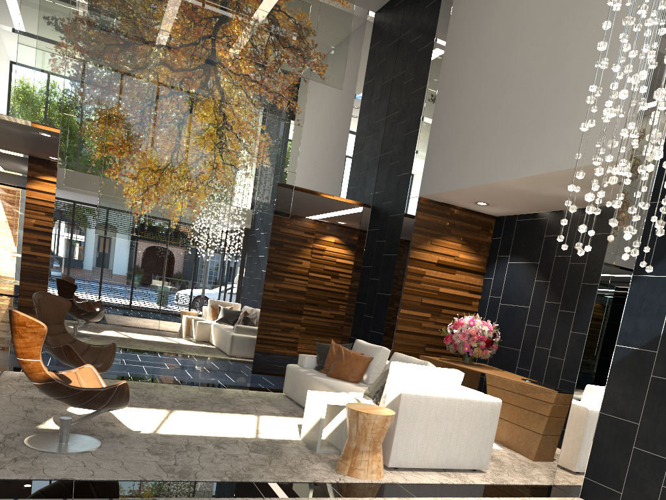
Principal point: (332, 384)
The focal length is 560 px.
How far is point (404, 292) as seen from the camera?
7.63 meters

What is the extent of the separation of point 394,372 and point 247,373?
4.13m

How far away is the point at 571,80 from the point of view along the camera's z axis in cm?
517

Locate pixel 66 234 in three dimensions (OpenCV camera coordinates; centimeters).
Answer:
(-337, -191, 711)

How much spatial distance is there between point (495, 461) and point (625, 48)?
11.7 feet

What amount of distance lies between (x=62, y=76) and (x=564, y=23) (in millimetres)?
5124

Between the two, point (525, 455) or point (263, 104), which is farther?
point (263, 104)

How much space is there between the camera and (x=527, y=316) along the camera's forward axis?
7.23 meters

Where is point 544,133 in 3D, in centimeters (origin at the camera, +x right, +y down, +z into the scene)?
(204, -243, 543)

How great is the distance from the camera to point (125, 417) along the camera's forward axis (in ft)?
16.0

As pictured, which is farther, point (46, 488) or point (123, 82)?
point (123, 82)

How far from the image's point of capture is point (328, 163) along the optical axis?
8.25 m

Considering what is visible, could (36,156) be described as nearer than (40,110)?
No

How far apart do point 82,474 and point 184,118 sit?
188 inches

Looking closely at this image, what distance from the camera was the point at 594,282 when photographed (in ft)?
20.7

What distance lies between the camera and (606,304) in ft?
15.2

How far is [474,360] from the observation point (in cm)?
813

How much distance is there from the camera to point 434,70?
733cm

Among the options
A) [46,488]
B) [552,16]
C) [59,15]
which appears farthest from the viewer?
[59,15]

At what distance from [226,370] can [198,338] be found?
0.62 m

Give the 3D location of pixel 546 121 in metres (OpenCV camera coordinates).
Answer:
(2.06, -2.55, 5.42)

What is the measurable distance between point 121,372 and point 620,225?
5.59 metres

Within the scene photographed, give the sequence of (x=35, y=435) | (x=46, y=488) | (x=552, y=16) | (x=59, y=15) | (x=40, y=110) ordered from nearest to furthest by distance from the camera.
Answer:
(x=46, y=488), (x=35, y=435), (x=552, y=16), (x=59, y=15), (x=40, y=110)
